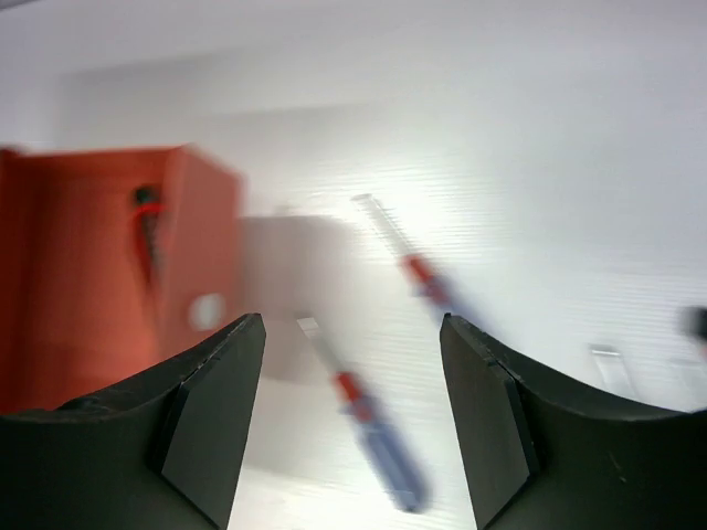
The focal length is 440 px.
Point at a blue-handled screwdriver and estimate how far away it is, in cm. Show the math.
Location: (383, 447)
Endpoints: (308, 317), (420, 510)
Span in the image = sqrt((420 - 308)^2 + (510 - 317)^2) = 223 px
Physical span: about 15.7 cm
Distance from the camera = focal length * physical span / span in the image = 440 * 15.7 / 223 = 31.0 cm
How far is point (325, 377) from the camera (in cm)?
33.1
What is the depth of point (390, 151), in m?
0.330
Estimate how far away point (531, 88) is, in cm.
29.6
